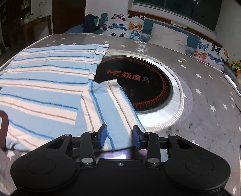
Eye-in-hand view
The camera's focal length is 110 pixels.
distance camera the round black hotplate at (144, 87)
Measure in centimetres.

About 26.0 cm.

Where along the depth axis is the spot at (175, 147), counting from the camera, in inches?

Close to 2.6 in.

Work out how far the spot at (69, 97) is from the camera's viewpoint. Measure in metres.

Looks like 0.199 m.

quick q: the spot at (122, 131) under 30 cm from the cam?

Yes.

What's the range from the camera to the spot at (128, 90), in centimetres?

Approximately 24.7 cm.

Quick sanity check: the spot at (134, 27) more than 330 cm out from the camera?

No.

